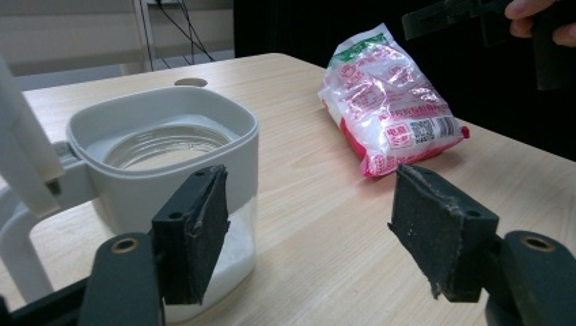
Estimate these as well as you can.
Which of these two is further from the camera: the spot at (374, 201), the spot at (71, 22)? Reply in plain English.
The spot at (71, 22) is further.
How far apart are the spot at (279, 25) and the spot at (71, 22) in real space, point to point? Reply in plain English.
My estimate is 88.8 centimetres.
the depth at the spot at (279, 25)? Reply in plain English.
127.6 centimetres or so.
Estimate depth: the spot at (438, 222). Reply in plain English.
Close to 7.7 centimetres.
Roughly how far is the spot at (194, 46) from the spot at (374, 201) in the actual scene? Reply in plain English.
Estimated: 158.2 centimetres.
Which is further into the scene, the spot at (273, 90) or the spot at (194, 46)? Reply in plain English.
The spot at (194, 46), by depth.
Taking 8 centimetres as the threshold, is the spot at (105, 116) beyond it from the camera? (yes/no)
Yes.
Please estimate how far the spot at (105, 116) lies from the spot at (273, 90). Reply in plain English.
Best guess: 33.1 centimetres.
